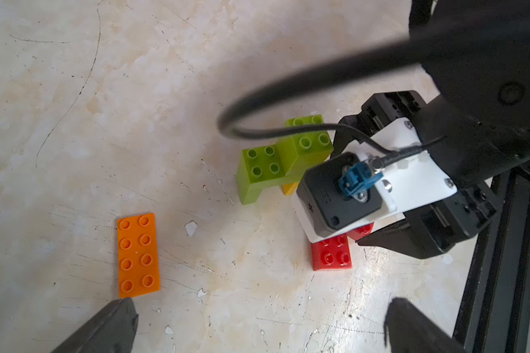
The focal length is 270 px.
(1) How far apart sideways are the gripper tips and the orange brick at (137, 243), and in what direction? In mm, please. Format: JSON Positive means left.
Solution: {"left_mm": 104}
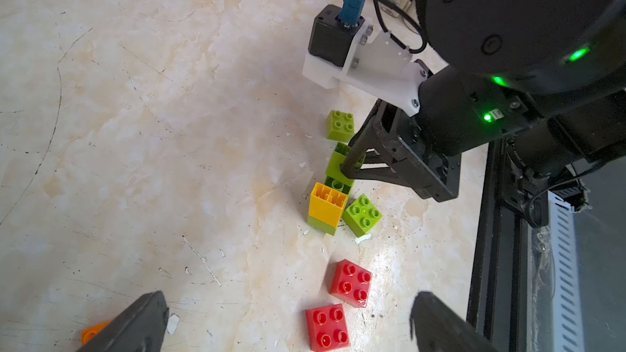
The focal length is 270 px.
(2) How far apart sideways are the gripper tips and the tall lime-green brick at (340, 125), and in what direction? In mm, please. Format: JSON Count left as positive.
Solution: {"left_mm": -73}
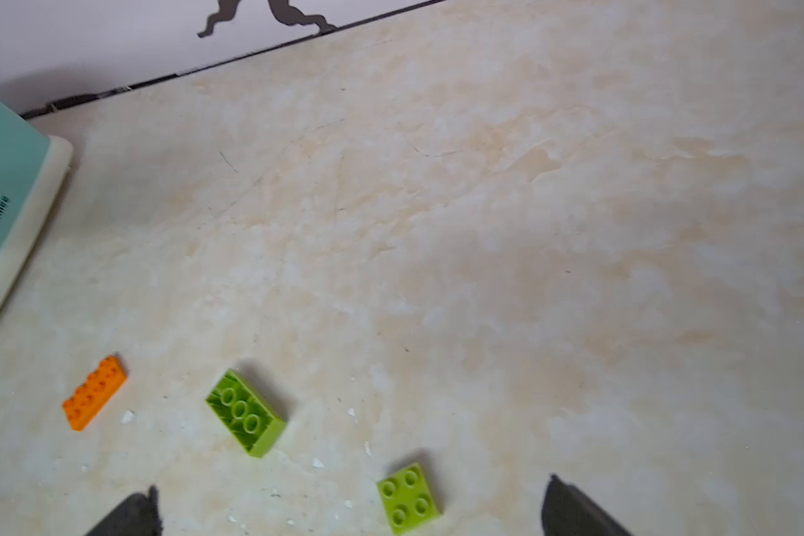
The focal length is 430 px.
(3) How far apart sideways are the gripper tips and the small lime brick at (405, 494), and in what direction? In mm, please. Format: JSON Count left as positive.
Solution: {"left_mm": -35}
